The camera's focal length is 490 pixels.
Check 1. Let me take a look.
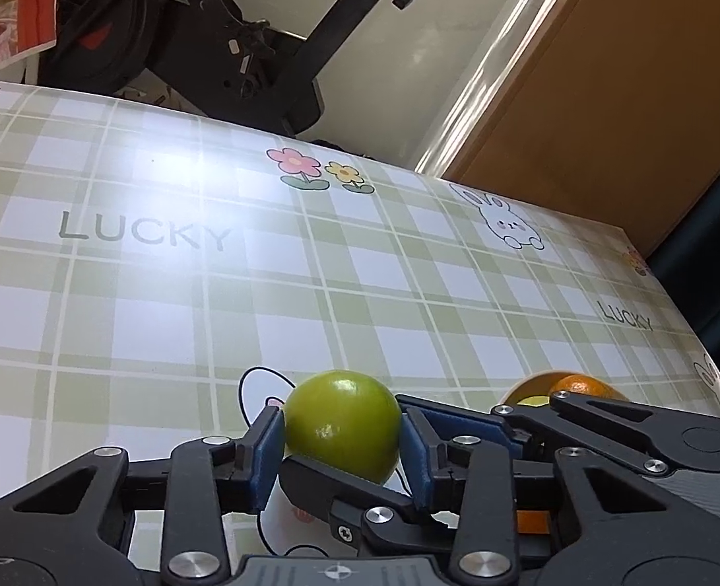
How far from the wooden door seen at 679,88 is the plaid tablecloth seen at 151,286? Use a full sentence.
The distance of the plaid tablecloth seen at 151,286 from the wooden door seen at 679,88 is about 0.62 m.

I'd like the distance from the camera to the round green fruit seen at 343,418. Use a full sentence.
The round green fruit seen at 343,418 lies at roughly 0.14 m from the camera.

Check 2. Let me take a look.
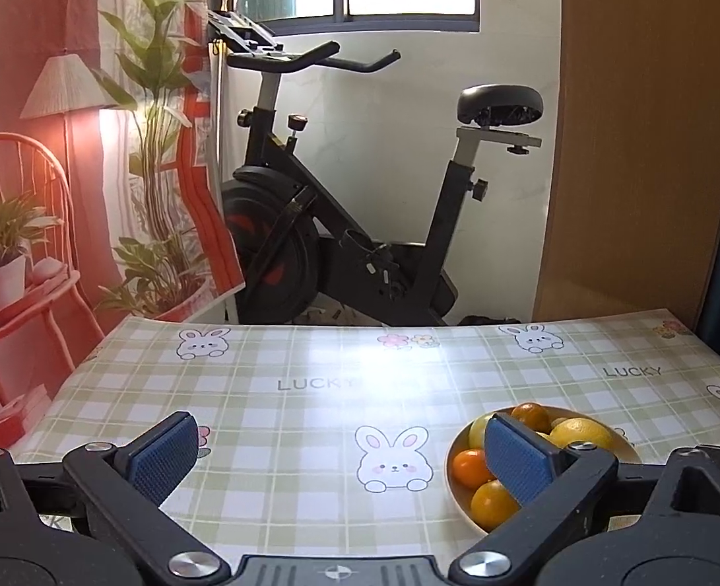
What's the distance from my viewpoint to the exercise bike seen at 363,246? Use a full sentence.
Measured from the camera, the exercise bike seen at 363,246 is 1.10 m away.

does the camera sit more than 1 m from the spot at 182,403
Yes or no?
no

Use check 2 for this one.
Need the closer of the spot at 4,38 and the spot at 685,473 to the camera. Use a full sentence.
When the spot at 4,38 and the spot at 685,473 are compared by distance to the camera, the closer is the spot at 685,473.

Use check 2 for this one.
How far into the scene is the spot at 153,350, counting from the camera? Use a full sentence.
The camera sees the spot at 153,350 at a depth of 0.61 m.

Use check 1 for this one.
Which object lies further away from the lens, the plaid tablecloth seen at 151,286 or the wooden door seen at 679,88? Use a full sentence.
Measured from the camera, the farther of the plaid tablecloth seen at 151,286 and the wooden door seen at 679,88 is the wooden door.

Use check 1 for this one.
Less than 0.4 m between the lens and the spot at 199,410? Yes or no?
yes

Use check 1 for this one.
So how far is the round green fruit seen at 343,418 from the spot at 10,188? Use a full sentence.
The distance from the round green fruit seen at 343,418 to the spot at 10,188 is 0.21 m.

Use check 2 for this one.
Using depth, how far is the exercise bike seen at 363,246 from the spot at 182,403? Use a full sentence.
The segment joining the exercise bike seen at 363,246 and the spot at 182,403 has a length of 0.66 m.

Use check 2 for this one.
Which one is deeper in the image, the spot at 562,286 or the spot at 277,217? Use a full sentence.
Between the spot at 277,217 and the spot at 562,286, the greater distance from the camera belongs to the spot at 277,217.

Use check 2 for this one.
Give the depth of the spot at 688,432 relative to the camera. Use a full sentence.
Seen from the camera, the spot at 688,432 lies at a depth of 0.45 m.

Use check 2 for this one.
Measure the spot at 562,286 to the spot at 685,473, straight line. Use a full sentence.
Measured in 3D, the distance from the spot at 562,286 to the spot at 685,473 is 0.80 m.

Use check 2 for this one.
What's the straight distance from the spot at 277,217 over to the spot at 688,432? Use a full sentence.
The distance from the spot at 277,217 to the spot at 688,432 is 1.15 m.

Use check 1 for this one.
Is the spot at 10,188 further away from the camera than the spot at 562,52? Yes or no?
no

